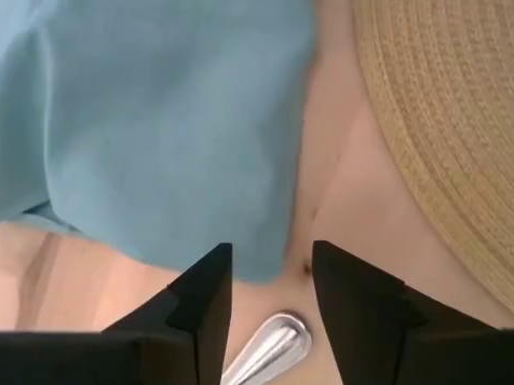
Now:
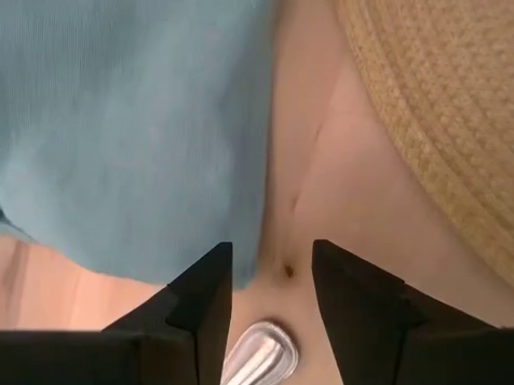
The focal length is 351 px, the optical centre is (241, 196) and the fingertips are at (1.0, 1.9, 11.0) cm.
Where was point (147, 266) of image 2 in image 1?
[183, 259]
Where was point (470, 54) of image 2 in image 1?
[461, 108]
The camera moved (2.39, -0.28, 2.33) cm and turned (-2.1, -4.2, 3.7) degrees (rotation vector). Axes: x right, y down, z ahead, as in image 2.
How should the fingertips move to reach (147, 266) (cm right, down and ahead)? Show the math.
Match in image 1: (183, 259)
Lens distortion: small
With the camera's turn undone = (183, 259) rotated by (2.1, 4.2, -3.7) degrees = (213, 248)
Disparity in x = 213 - 147 = 66 px
Pixels from centre = 213 - 241 = -28 px
Depth = (focal length * move right - pixels from centre * move ahead) / disparity = (351 * 2.39 - (-28) * 2.33) / 66 = (838.89 - (-65.24)) / 66 = 904.13 / 66 = 13.7 cm
Right of the camera = (x - centre x) * depth / focal length = (147 - 241) * 13.7 / 351 = -3.7 cm
Down from the camera = (y - centre y) * depth / focal length = (266 - 196) * 13.7 / 351 = 2.7 cm
From the fingertips = (right, down, depth) - fingertips = (-3.7, 2.7, 13.7) - (1.0, 1.9, 11.0) = (-4.7, 0.8, 2.7) cm
Between the fingers? no
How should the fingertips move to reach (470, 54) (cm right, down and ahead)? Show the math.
Match in image 1: (461, 108)
Lens distortion: small
With the camera's turn undone = (461, 108) rotated by (2.1, 4.2, -3.7) degrees = (494, 74)
Disparity in x = 494 - 470 = 24 px
Pixels from centre = 494 - 241 = 253 px
Depth = (focal length * move right - pixels from centre * move ahead) / disparity = (351 * 2.39 - 253 * 2.33) / 24 = (838.89 - 589.49) / 24 = 249.4 / 24 = 10.4 cm
Right of the camera = (x - centre x) * depth / focal length = (470 - 241) * 10.4 / 351 = 6.8 cm
Down from the camera = (y - centre y) * depth / focal length = (54 - 196) * 10.4 / 351 = -4.2 cm
From the fingertips = (right, down, depth) - fingertips = (6.8, -4.2, 10.4) - (1.0, 1.9, 11.0) = (5.8, -6.1, -0.6) cm
Between the fingers? no
